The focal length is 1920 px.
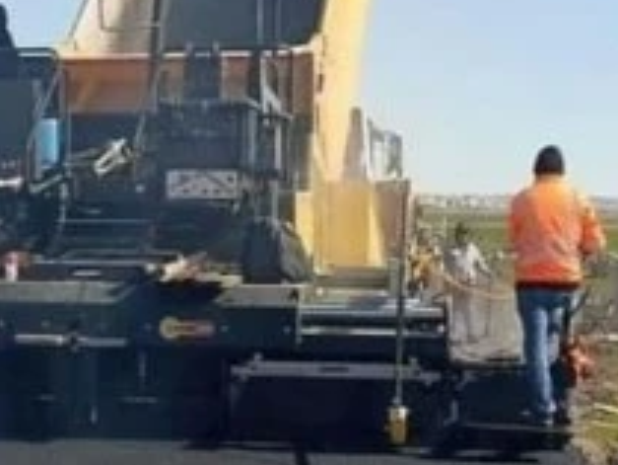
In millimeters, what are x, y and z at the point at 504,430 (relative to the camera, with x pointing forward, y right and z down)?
(9295, 930, 950)

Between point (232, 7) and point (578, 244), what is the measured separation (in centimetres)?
303

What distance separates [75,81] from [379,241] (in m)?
2.21

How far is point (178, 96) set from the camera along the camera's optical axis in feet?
33.7

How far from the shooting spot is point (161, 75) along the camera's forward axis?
33.8ft

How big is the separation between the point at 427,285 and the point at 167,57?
6.29 ft

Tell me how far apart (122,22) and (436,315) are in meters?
3.46

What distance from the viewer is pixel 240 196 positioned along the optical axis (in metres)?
9.93

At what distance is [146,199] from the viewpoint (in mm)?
10164

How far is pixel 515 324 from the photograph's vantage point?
9.73 meters

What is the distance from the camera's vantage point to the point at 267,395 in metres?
9.40

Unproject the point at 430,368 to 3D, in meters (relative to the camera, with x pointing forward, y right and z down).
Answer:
(9.26, 0.58, 0.65)

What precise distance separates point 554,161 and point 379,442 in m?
1.64

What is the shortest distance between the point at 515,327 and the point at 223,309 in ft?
5.03

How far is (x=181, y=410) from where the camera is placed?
374 inches

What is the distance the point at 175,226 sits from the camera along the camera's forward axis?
10.1 meters

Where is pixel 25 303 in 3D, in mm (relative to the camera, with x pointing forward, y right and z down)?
(9300, -1383, 344)

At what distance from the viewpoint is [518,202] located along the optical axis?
31.4 feet
